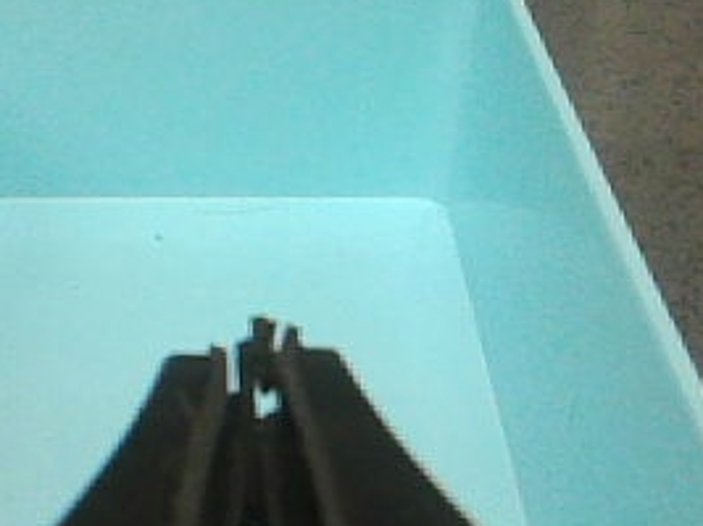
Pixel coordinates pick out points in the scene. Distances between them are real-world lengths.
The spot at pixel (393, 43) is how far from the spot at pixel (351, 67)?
The real-world distance between the spot at pixel (351, 67) and the spot at pixel (393, 43) is approximately 17 millimeters.
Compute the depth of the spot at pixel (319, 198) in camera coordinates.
The camera is separated from the spot at pixel (319, 198) by 483 millimeters.
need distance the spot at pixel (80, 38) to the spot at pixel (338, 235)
Straight-line distance, the spot at pixel (80, 38) to the spot at pixel (338, 235): 115 millimeters.
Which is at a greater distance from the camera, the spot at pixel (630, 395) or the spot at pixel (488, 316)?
As for the spot at pixel (630, 395) and the spot at pixel (488, 316), the farther away is the spot at pixel (488, 316).
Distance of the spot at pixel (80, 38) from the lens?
Measured from the camera, the spot at pixel (80, 38) is 440 millimeters away.
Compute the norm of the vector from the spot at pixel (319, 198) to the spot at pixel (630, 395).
distance from the spot at pixel (319, 198) to the spot at pixel (630, 395) is roughly 223 millimeters
